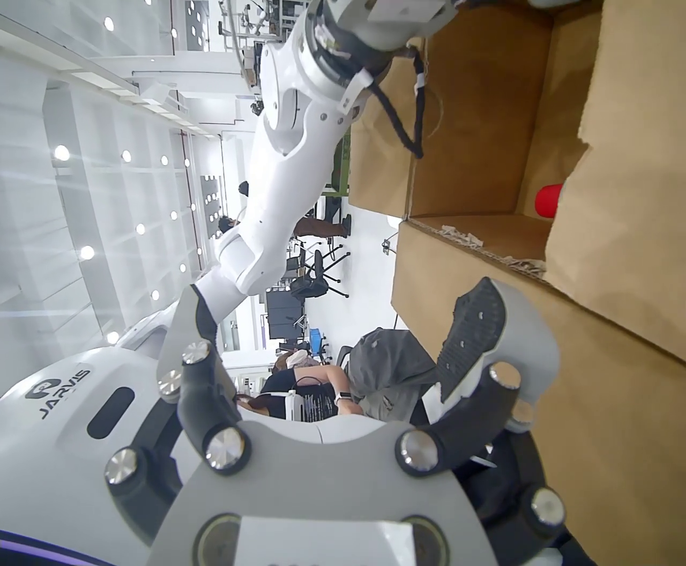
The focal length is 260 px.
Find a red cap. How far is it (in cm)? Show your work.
Location: (548, 202)
Endpoints: (542, 217), (550, 185)
Span in pixels = √((550 − 542)² + (217 − 185)²) = 33 px
True span ≈ 3.1 cm
Distance = focal length × true span / span in pixels = 260 × 3.1 / 33 = 24.4 cm
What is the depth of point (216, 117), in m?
5.539
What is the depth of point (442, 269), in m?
0.229
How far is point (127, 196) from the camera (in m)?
4.393
